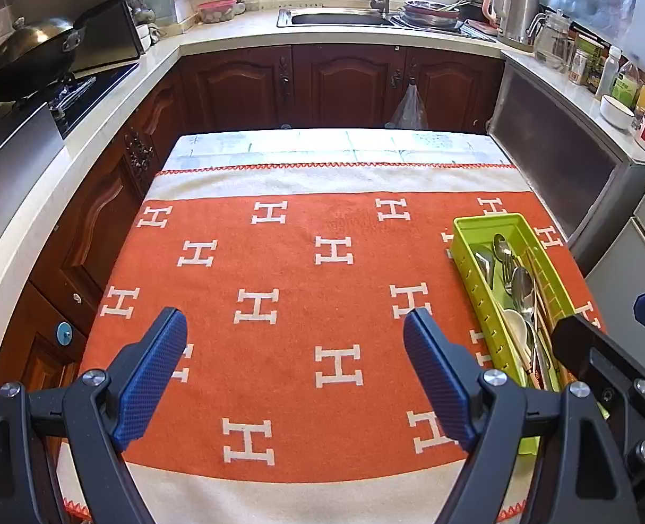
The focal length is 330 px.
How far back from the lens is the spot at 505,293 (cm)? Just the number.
36.5

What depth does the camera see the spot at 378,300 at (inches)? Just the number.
14.3

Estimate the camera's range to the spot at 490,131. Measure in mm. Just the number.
1029

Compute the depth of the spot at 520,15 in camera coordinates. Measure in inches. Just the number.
30.7

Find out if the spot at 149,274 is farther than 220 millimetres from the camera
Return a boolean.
True

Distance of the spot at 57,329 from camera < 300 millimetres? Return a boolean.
False

